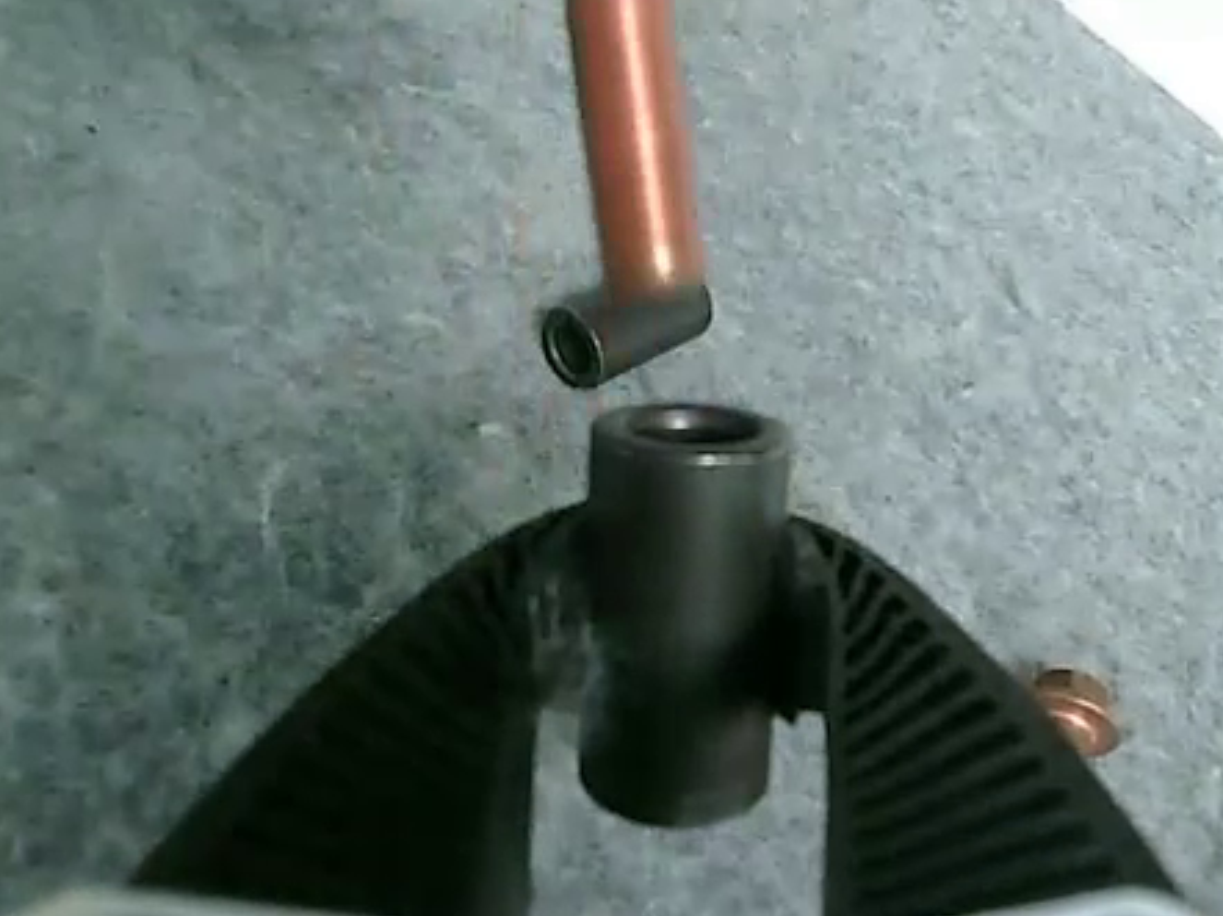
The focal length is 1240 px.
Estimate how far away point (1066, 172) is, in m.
0.386
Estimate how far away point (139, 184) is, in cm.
23.4
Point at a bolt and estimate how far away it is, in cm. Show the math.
Position in the image: (1080, 701)
Endpoints: (1054, 668), (1113, 748)
Apparent span = sqrt((1113 - 1054)^2 + (748 - 668)^2) = 99 px
Physical span: about 1.8 cm
Depth = focal length * physical span / apparent span = 1240 * 1.8 / 99 = 22.5 cm
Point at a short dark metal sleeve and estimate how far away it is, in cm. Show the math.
Position in the image: (684, 513)
Endpoints: (671, 826), (686, 406)
Apparent span = sqrt((686 - 671)^2 + (826 - 406)^2) = 420 px
Physical span: about 4.0 cm
Depth = focal length * physical span / apparent span = 1240 * 4.0 / 420 = 11.8 cm
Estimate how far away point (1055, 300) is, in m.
0.339
